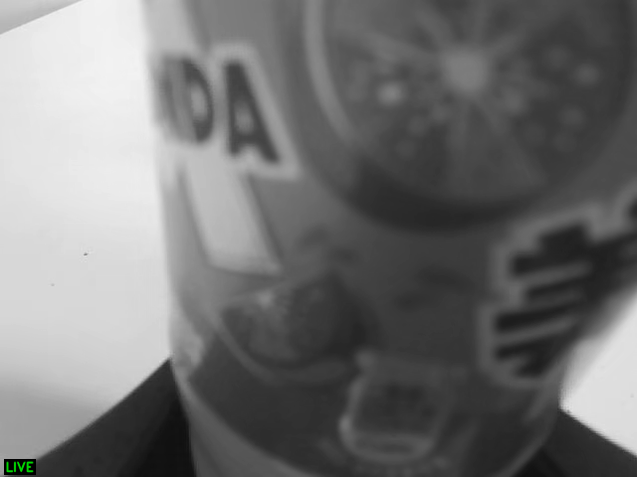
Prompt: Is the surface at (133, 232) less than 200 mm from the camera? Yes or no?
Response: no

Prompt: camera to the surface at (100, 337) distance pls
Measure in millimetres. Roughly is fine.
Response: 200 mm

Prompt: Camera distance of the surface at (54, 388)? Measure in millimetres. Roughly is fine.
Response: 181 mm

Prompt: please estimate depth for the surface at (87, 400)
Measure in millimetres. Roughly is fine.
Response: 178 mm

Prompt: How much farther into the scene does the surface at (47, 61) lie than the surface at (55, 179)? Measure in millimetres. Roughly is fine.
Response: 128 mm

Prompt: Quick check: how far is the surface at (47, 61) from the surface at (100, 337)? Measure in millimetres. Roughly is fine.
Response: 310 mm

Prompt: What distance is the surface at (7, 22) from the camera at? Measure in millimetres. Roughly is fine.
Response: 477 mm

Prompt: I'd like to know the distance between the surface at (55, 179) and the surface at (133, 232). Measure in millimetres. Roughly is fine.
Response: 70 mm

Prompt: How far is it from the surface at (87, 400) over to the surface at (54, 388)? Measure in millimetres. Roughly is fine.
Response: 14 mm

